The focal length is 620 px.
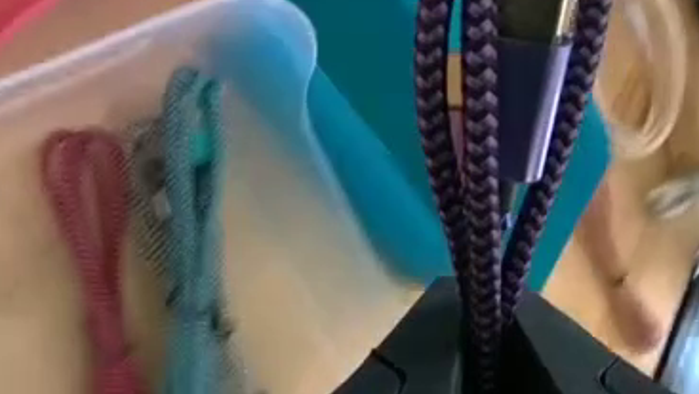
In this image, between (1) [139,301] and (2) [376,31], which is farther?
(2) [376,31]

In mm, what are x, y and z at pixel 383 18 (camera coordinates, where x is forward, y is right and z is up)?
(304, 17, 88)

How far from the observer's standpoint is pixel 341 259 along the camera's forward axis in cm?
29.4

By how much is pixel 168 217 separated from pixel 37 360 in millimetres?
64

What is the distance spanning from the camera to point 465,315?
8.4 centimetres

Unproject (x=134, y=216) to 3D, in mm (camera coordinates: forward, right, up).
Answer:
(233, -77, -7)

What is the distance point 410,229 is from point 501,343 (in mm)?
196

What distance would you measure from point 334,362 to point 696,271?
15.38 inches

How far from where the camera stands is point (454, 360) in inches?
2.84

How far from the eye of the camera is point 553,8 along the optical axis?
0.074m

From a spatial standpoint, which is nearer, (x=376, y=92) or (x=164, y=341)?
(x=164, y=341)

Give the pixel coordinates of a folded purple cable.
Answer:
(490, 99)

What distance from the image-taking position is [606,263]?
43.3cm

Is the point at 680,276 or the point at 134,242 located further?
the point at 680,276

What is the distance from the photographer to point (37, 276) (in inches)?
8.69

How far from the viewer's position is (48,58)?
0.224 m

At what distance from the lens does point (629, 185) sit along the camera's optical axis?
1.497ft

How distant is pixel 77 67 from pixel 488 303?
0.197 metres
